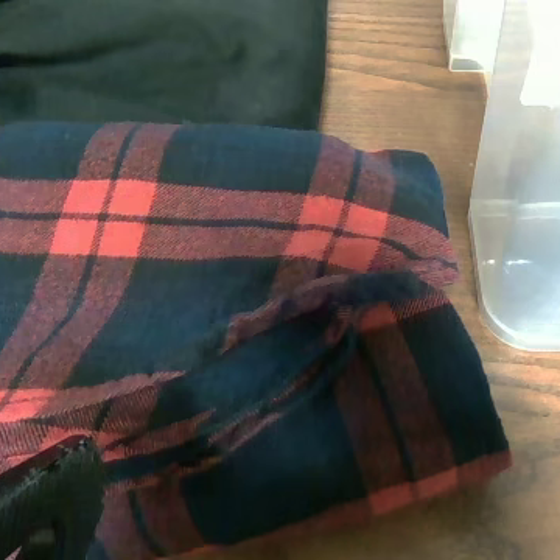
To put the folded black garment near (x=111, y=56) at the image centre by sliding the object itself, should it move right or left?
(1) left (2) right
2
If the folded red-and-navy plaid flannel shirt near (x=142, y=266) were pushed directly away from the centre of the photo, which way would it move in the image, right or left?
(1) left (2) right
1
